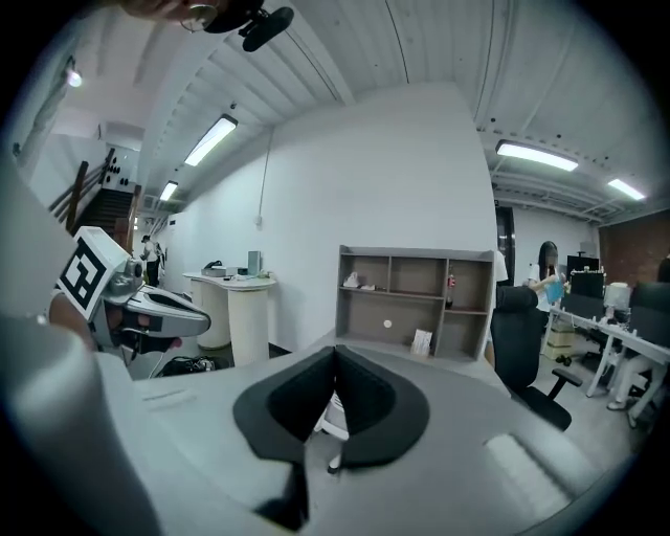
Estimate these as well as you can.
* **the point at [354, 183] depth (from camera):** 1.1 metres
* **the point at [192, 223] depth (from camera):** 2.6 metres
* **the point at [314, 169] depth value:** 1.3 metres
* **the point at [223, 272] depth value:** 1.3 metres
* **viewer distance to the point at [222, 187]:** 2.0 metres
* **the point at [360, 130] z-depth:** 1.1 metres
